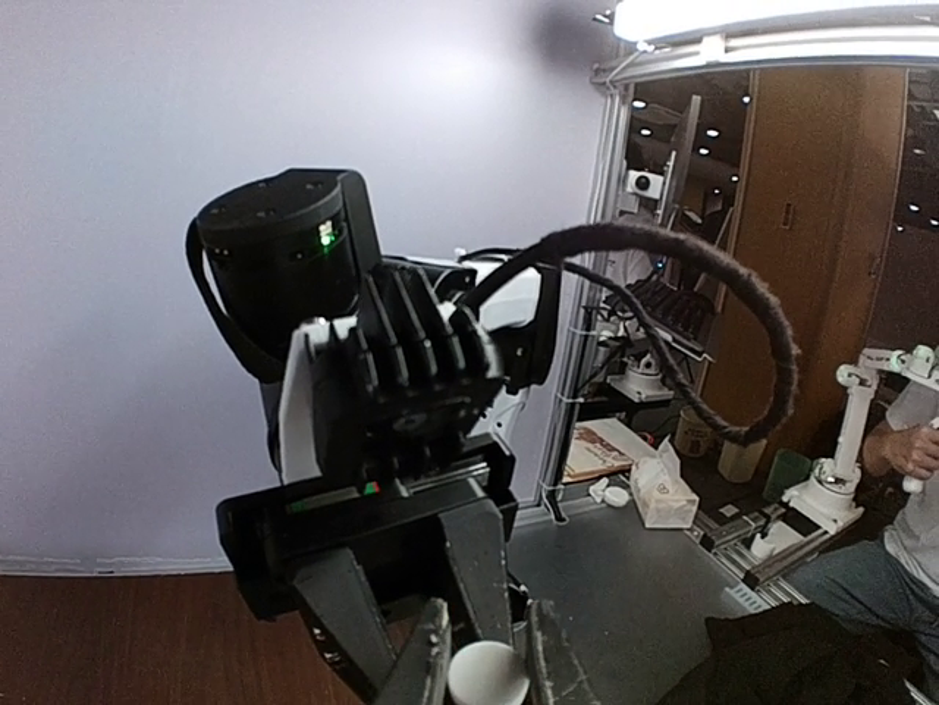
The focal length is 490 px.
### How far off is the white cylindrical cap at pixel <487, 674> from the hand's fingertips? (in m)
Something like 0.025 m.

